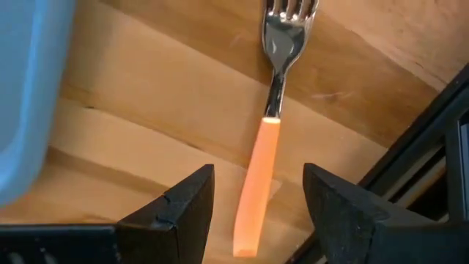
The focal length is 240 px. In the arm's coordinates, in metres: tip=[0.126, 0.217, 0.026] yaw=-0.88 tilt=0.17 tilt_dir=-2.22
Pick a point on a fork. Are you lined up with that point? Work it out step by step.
Fork: pixel (267, 125)
Spot straight below the gripper: (253, 127)
Gap right in the image: about 0.008 m
Gap up in the image: about 0.003 m
Image right, in the arm's axes = (cos(yaw), sin(yaw)) = (cos(-0.88), sin(-0.88)) = (0.637, -0.771)
Image up, in the arm's axes = (-sin(yaw), cos(yaw)) = (0.771, 0.637)
Move = gap right * image right + gap up * image up = 0.008 * (0.637, -0.771) + 0.003 * (0.771, 0.637) = (0.007, -0.004) m
Goal = tip + move = (0.126, 0.217) + (0.007, -0.004) = (0.133, 0.213) m
Distance to move = sqrt(0.007^2 + (-0.004)^2) = 0.008 m
Lined up (within 0.02 m)? 0.008 < 0.02, so yes
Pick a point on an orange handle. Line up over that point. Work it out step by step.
Orange handle: pixel (258, 184)
Spot straight below the gripper: (253, 127)
Gap right in the image: about 0.003 m
Gap up in the image: about -0.042 m
Image right, in the arm's axes = (cos(yaw), sin(yaw)) = (cos(-0.88), sin(-0.88)) = (0.637, -0.771)
Image up, in the arm's axes = (-sin(yaw), cos(yaw)) = (0.771, 0.637)
Move = gap right * image right + gap up * image up = 0.003 * (0.637, -0.771) + (-0.042) * (0.771, 0.637) = (-0.030, -0.029) m
Goal = tip + move = (0.126, 0.217) + (-0.030, -0.029) = (0.096, 0.188) m
Distance to move = sqrt((-0.030)^2 + (-0.029)^2) = 0.042 m
Lined up before moving (within 0.02 m)? 0.042 >= 0.02, so no
